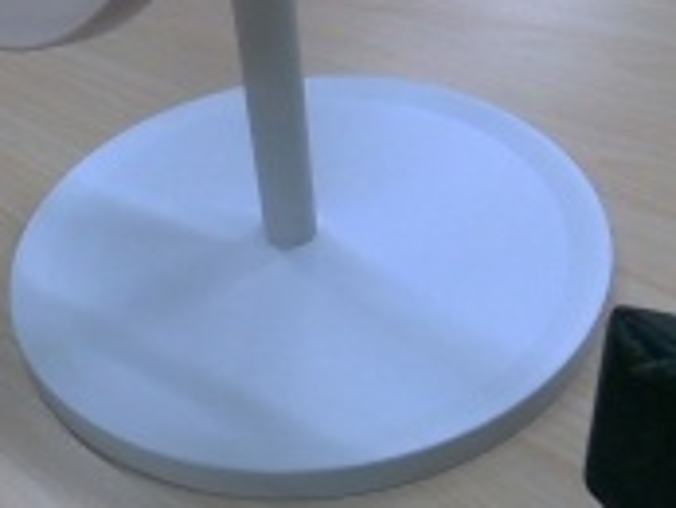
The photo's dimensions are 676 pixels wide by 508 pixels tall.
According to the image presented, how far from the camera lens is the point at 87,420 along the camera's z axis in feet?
0.807

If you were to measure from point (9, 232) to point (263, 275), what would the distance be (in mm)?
121

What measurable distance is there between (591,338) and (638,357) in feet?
0.612

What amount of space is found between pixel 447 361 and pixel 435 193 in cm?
8.1

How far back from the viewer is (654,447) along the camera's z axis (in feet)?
0.293

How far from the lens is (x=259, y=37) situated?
251 mm

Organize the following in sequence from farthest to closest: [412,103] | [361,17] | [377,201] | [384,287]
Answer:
[361,17]
[412,103]
[377,201]
[384,287]

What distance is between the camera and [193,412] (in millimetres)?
246

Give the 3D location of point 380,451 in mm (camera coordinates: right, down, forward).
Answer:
(11, 54, 234)

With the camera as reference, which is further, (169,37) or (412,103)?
(169,37)

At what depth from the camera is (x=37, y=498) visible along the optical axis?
0.780 ft

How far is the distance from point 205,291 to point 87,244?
56 mm

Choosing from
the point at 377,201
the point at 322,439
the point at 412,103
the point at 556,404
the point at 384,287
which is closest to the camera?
the point at 322,439

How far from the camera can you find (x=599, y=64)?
40.1 cm

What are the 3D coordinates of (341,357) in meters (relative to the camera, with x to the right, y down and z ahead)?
(0.000, 0.031, 0.261)

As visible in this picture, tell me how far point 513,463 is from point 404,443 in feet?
0.104

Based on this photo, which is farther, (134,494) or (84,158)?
(84,158)

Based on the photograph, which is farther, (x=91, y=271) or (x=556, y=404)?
(x=91, y=271)

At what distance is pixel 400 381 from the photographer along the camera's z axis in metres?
0.253

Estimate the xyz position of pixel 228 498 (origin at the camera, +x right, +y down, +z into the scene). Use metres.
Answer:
(-0.031, 0.069, 0.237)

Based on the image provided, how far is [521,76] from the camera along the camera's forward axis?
0.399m

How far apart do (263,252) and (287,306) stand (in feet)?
0.095

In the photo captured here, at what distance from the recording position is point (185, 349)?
0.873 feet
